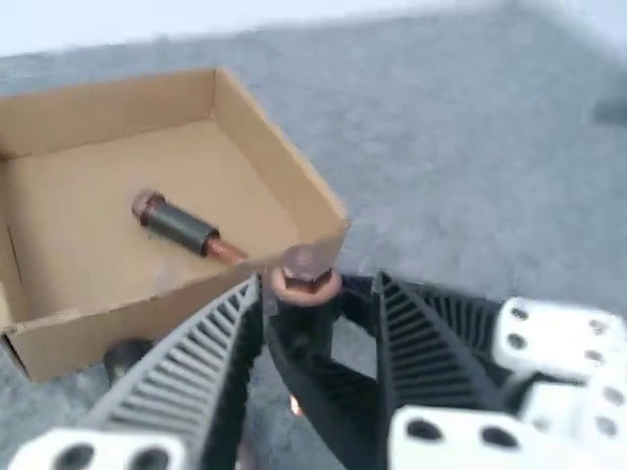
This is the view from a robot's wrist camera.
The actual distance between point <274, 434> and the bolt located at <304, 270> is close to 5.0 in.
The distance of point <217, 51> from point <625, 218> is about 17.5 in.
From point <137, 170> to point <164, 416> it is 12.1 in.
